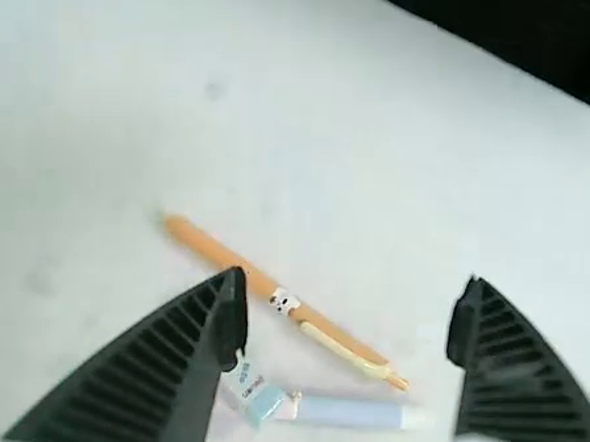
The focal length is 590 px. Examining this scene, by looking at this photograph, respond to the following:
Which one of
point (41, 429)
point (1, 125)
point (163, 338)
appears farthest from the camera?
point (1, 125)

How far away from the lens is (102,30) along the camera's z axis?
1.084 feet

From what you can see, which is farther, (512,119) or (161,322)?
(512,119)

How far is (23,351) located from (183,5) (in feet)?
0.69

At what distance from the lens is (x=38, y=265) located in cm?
27.7

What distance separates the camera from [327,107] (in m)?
0.34

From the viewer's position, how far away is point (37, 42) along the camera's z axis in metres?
0.32

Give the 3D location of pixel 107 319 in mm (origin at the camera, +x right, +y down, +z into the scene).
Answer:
(-86, 45, 274)

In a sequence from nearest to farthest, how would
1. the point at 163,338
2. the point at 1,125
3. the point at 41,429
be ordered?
the point at 41,429 → the point at 163,338 → the point at 1,125

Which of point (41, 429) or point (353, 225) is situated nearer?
point (41, 429)

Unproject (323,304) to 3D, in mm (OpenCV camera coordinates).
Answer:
(14, 41, 297)

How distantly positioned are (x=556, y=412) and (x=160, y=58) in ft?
0.95

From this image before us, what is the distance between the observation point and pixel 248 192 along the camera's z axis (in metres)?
0.31

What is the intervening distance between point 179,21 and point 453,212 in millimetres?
192

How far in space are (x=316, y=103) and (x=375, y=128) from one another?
1.46 inches

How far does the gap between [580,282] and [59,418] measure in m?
0.31

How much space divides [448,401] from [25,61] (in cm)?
27.9

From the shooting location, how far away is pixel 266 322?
0.945 feet

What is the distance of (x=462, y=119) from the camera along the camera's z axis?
0.35 m

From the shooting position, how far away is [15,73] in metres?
0.31

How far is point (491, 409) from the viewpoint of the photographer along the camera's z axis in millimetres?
99

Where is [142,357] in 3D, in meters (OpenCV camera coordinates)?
(-0.026, 0.023, 0.102)

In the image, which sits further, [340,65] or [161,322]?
[340,65]
